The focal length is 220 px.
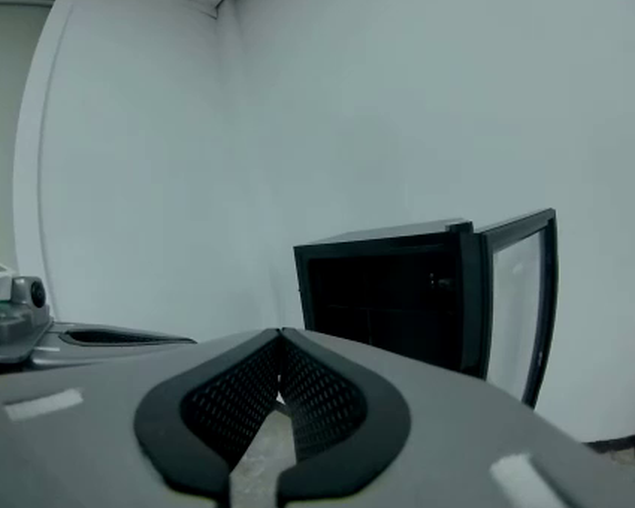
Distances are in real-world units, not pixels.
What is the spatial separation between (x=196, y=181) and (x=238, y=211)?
0.26 meters

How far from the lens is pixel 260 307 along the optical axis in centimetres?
115.0

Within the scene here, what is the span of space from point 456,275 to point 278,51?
47.39 inches

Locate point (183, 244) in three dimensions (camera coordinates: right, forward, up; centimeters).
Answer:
(-57.8, 87.0, 3.2)

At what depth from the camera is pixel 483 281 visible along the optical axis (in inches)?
12.95

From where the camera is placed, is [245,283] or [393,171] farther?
[245,283]

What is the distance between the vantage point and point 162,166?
0.79 meters

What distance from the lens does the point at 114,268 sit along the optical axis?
64.7cm

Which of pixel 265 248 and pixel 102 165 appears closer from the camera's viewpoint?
pixel 102 165

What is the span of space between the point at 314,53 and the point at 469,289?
1.04m

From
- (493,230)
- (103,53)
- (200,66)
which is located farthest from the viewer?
(200,66)

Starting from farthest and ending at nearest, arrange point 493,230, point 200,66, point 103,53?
point 200,66 > point 103,53 > point 493,230

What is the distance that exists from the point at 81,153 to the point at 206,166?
560mm

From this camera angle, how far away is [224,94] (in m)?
1.03

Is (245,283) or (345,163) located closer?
(345,163)

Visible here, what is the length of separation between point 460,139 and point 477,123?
72 millimetres

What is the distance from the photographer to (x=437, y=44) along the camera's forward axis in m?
0.53

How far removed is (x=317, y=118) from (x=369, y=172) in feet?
1.07

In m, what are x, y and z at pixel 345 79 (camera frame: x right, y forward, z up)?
(0.131, 0.732, 0.668)

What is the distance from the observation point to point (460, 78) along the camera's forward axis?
534 millimetres

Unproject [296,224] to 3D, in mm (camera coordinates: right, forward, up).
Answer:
(-91, 983, 127)

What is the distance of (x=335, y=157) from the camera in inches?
32.68

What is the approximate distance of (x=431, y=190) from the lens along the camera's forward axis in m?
0.68
